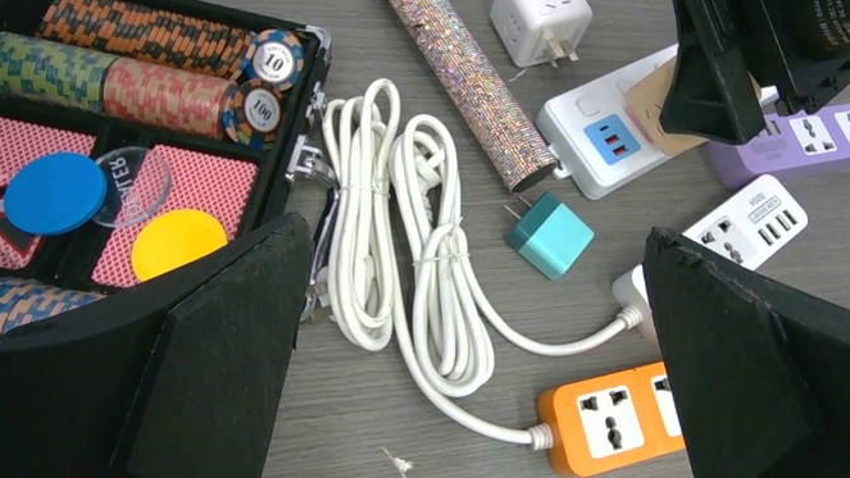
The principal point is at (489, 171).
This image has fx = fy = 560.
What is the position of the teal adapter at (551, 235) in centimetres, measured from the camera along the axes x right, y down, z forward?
(4.1, 4.2, 36.5)
